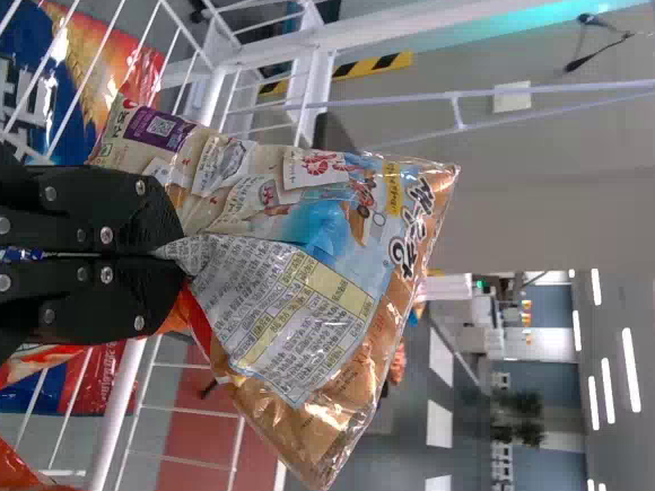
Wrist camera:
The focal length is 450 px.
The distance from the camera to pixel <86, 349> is 12 inches.
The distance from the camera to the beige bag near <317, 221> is 7 inches.
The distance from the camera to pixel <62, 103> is 12 inches.
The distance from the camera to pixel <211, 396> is 73 inches.
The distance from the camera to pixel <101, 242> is 5 inches.
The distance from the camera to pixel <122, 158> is 8 inches.
